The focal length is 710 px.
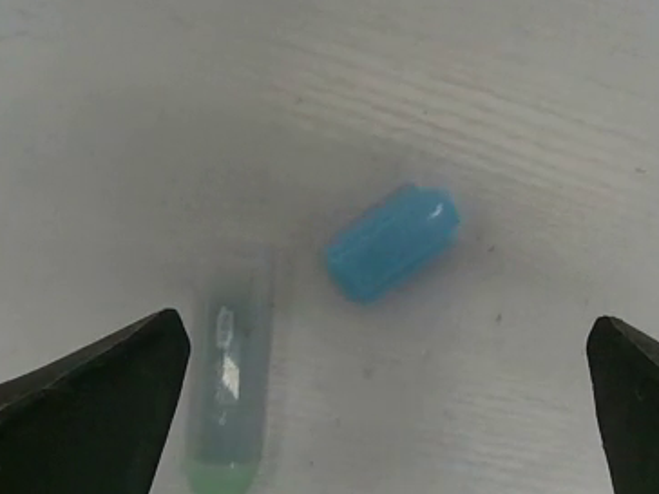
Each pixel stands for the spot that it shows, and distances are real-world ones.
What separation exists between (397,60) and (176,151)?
0.08 metres

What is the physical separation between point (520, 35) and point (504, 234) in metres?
0.07

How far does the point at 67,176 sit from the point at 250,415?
97 mm

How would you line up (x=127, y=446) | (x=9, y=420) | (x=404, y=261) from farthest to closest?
(x=404, y=261) → (x=127, y=446) → (x=9, y=420)

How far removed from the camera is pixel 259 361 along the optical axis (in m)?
0.24

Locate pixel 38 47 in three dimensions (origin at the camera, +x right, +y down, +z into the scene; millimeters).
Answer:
(-91, -63, 236)

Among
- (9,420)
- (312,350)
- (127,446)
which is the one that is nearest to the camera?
(9,420)

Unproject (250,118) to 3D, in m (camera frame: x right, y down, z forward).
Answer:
(-0.025, -0.041, 0.234)

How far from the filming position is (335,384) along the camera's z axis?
0.24 meters

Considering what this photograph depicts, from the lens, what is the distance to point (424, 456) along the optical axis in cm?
24.3

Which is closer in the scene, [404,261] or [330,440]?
[404,261]

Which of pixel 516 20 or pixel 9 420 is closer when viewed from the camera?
pixel 9 420

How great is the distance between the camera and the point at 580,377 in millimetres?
237

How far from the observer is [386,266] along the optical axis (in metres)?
0.22

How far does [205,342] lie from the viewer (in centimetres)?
23.3

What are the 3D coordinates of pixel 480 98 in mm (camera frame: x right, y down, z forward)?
(50, -49, 229)

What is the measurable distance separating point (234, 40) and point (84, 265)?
0.289 feet

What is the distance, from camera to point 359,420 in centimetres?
24.3

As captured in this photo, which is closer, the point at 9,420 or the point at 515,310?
the point at 9,420

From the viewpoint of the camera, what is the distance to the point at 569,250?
0.761ft

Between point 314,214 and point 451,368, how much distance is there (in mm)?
70

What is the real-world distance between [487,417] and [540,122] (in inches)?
4.02

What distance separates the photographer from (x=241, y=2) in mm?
230
